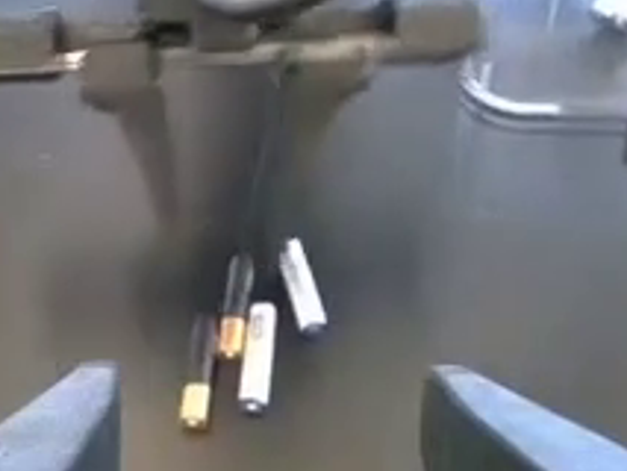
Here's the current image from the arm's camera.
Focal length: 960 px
(1) How far away does the point at <587, 307> sit from the point where this was shot? Report lengths in millimetres.
Solution: 385 mm
(2) How far away does the point at <260, 401> sit from the point where this was shot? Report lengths in millimetres.
Solution: 345 mm
(3) How far away does the point at <66, 263> sit from the point where this was shot? Report lengths in millimetres.
Solution: 388 mm
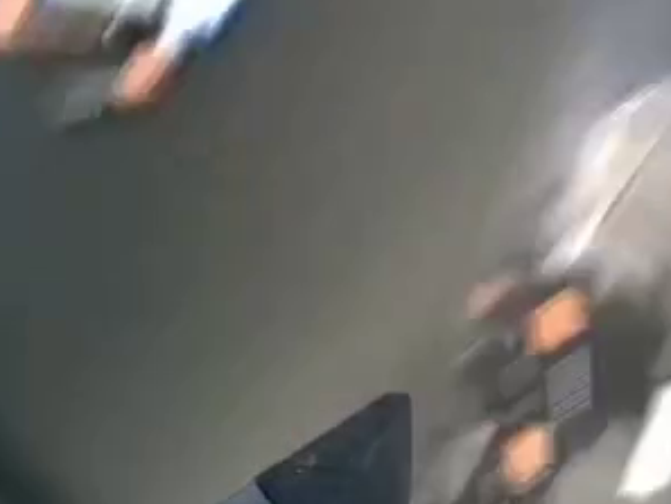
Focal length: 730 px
(4) How far away does the point at <504, 249> sit from the point where this was shot? Report lengths in millimetres.
Solution: 246 mm
(5) How far away does the point at <369, 53> sit from the point where this was shot? Report lengths in millimetres.
Solution: 263 mm
(6) How far away does the point at <572, 462> sit from the point where this was shot? Report lengths in millimetres.
Solution: 235 mm
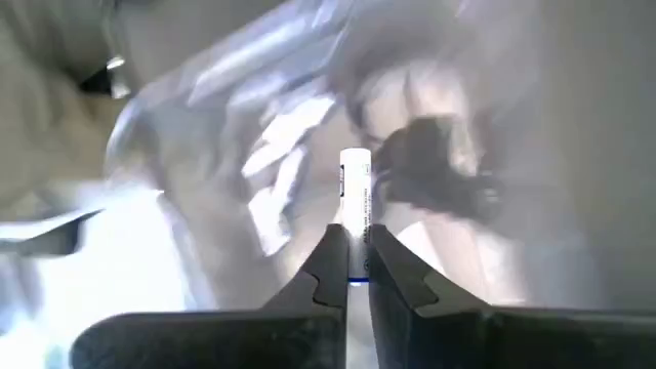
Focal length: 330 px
(7) How far away does the point at <246, 66> sit from the point where this was shot? Report lengths in millimetres.
Solution: 247 mm
(8) How far away does the point at <451, 190> sit from the point where this was shot? Report lengths in millimetres.
Solution: 218 mm
(9) How far away does the point at <454, 146> sit from the point where this was shot? Report lengths in millimetres.
Solution: 213 mm
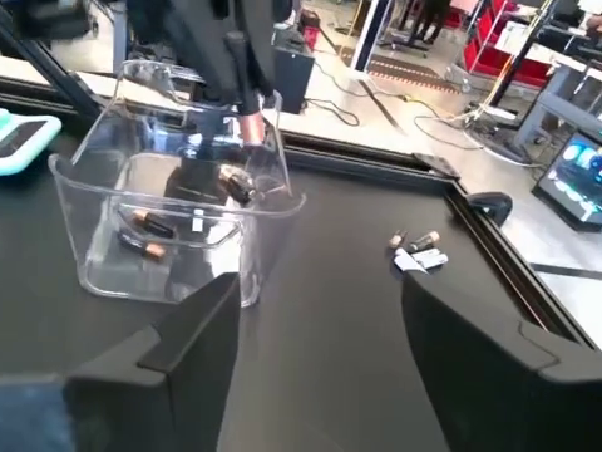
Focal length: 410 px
(10) How far away does the point at <168, 285> sit from the point where this was shot? Report lengths in millimetres.
Solution: 314 mm
(11) How far away does the point at <299, 418> sit from the point where this was shot? Report lengths in millimetres.
Solution: 274 mm
(12) How far away does the point at <469, 197> sit from the point where this was shot? Report lengths in millimetres.
Solution: 573 mm
